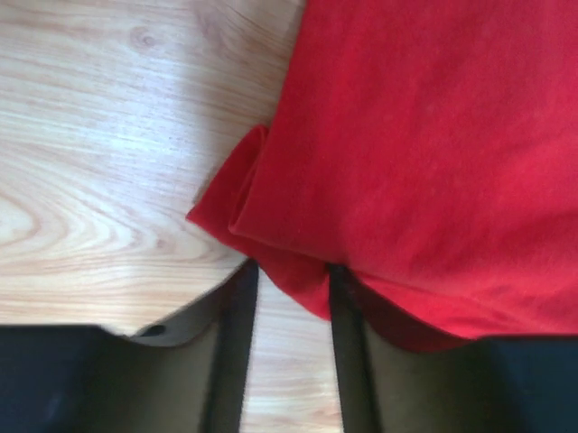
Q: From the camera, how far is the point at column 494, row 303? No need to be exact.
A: ~16 cm
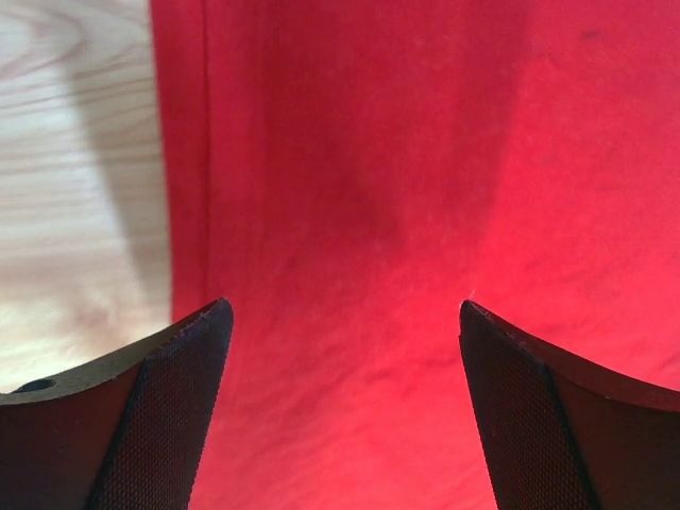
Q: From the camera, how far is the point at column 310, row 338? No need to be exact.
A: ~19 cm
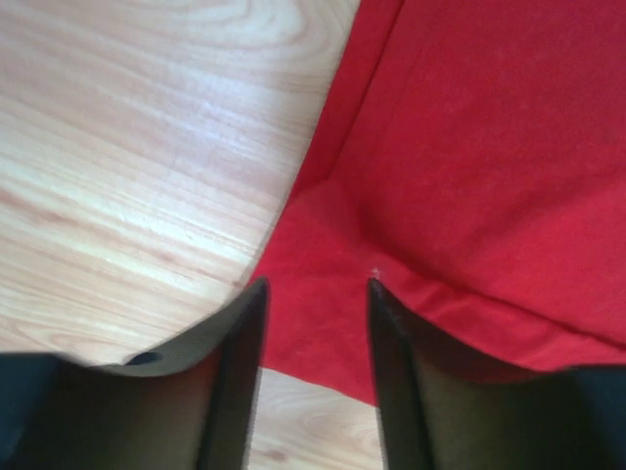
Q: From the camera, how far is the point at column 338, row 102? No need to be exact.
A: ~16 cm
